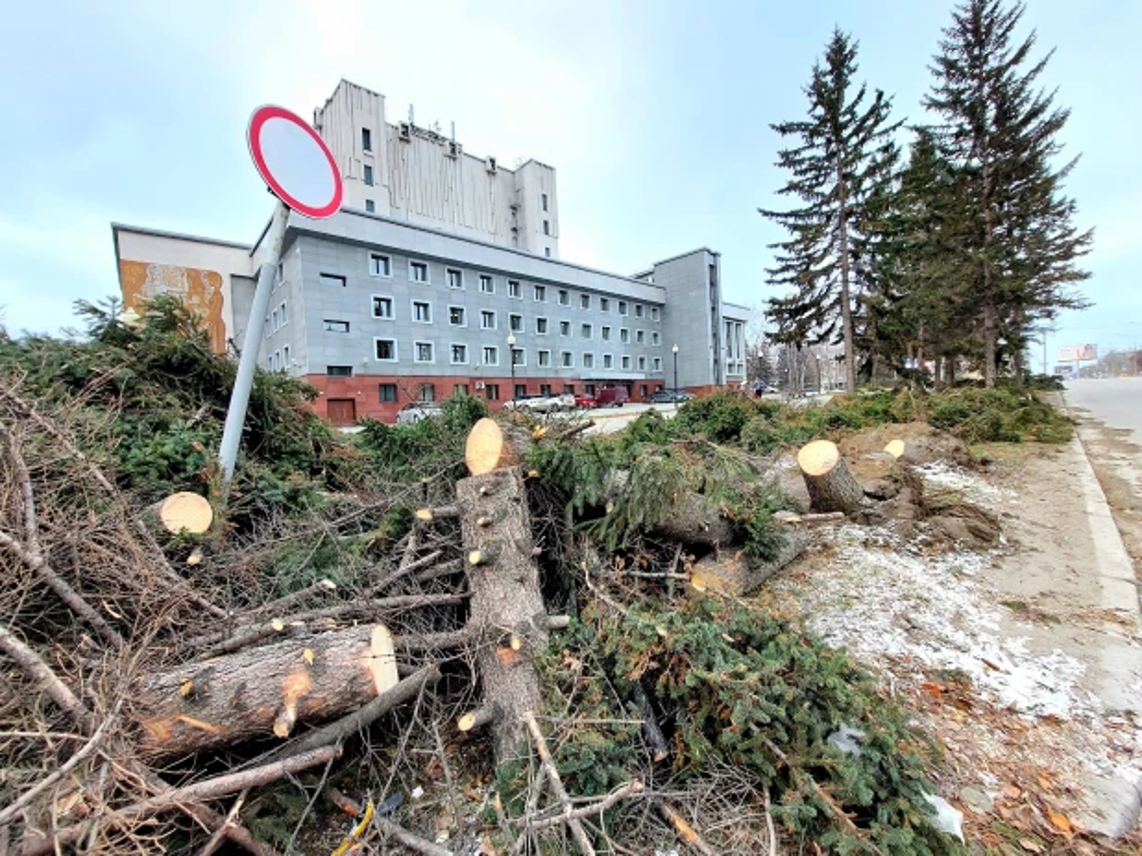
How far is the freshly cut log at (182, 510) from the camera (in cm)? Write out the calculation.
Opposite edges: (151, 509), (213, 509)
Actual size ≈ 38.0 cm
Size in pixels = 213 - 151 = 62 px
Focal length ≈ 460 px
Distance = focal length × actual size / size in pixels = 460 × 38.0 / 62 = 281.9 cm
